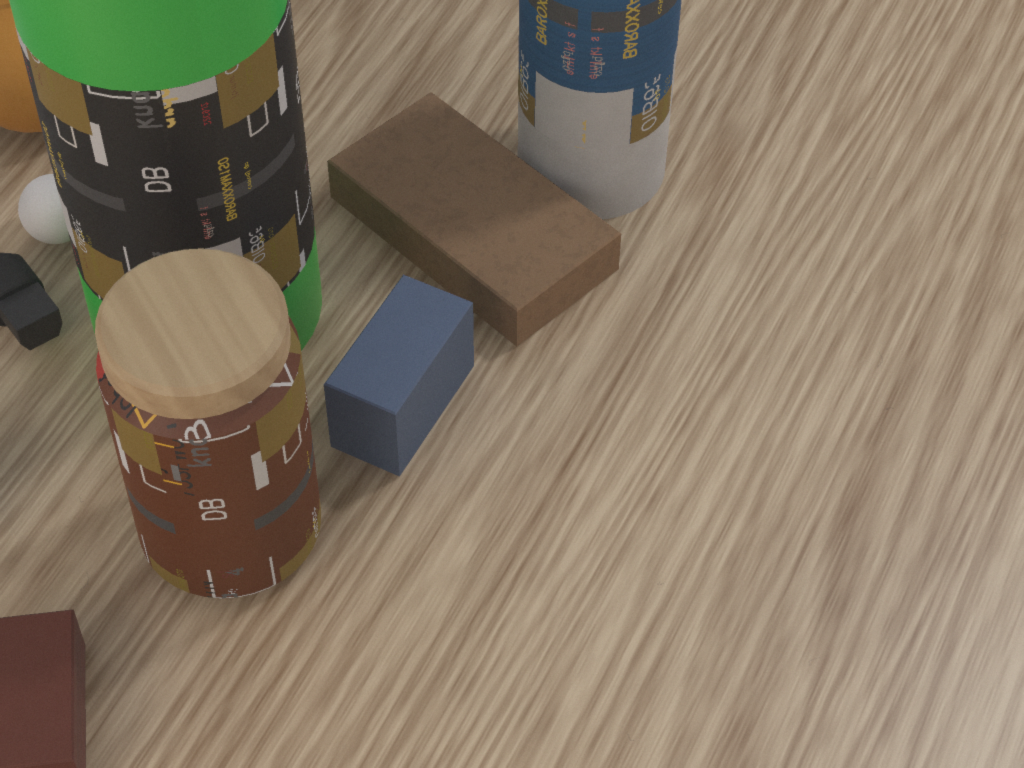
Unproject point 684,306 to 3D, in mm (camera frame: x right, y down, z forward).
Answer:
(66, -30, 763)

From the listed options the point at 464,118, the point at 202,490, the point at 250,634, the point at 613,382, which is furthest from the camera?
the point at 464,118

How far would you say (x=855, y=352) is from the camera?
750 millimetres

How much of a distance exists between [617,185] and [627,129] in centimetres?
3.0

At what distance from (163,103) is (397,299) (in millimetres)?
131

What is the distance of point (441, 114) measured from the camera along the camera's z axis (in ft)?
2.605

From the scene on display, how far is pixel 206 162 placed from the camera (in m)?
0.643

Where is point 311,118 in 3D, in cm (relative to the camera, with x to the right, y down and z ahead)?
(-8.3, -11.0, 82.4)

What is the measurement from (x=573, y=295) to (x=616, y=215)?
49mm

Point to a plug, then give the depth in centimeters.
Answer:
[26, 303], 74.0 centimeters

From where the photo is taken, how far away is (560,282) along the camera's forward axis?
0.744m

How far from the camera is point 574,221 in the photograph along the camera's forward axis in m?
0.759

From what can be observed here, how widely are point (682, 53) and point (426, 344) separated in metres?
0.220

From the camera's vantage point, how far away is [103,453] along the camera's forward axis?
71.9cm

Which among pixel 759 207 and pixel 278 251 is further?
pixel 759 207

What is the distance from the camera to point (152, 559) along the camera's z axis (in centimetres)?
67.6

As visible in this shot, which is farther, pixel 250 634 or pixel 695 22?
pixel 695 22

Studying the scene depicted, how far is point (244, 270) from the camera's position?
24.31 inches

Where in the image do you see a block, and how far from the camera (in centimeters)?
(400, 375), 69.3 centimeters
